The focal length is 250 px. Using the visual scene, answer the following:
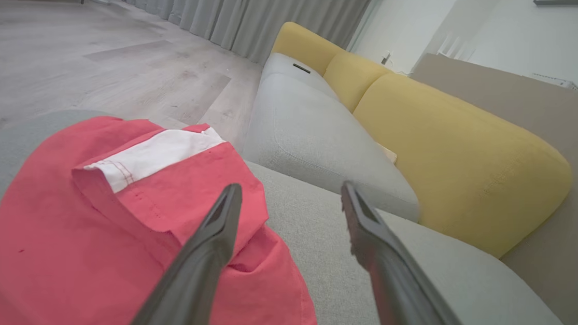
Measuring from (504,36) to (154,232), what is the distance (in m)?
2.141

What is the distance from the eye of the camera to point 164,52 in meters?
2.100

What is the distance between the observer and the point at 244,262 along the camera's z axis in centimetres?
23.7

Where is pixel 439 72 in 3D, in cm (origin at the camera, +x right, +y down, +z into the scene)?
(94.5, -56.8, 158.0)

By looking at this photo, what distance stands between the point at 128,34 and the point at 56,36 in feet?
2.337

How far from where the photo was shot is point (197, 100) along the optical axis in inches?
62.12

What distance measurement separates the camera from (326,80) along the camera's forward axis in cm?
259.3

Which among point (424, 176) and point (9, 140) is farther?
point (424, 176)

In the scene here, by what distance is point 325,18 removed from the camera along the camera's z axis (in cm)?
341.0

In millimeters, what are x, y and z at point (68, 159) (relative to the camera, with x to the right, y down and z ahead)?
(-186, -3, 209)

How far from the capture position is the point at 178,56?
2.167 metres

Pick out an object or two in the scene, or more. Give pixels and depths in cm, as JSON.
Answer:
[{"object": "garment", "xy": [61, 239], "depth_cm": 19.0}]

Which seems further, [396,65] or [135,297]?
[396,65]

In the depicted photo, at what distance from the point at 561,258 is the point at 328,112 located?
3.052 ft

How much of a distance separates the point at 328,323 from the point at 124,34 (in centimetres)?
253.4

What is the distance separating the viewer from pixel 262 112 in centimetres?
101.1

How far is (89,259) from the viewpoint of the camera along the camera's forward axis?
18.7 cm

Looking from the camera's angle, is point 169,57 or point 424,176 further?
point 169,57
